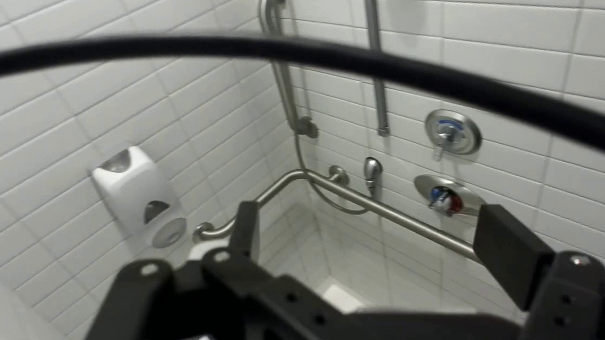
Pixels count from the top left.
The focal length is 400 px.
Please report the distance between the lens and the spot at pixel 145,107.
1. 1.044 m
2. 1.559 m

1

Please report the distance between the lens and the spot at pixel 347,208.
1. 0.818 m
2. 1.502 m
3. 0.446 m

2

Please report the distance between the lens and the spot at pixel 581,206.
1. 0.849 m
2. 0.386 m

1

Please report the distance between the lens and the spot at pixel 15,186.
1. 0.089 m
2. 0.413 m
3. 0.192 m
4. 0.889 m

4

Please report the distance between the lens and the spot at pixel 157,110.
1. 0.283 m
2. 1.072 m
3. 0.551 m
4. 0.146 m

2

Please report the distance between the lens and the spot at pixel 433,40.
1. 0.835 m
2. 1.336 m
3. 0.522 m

1

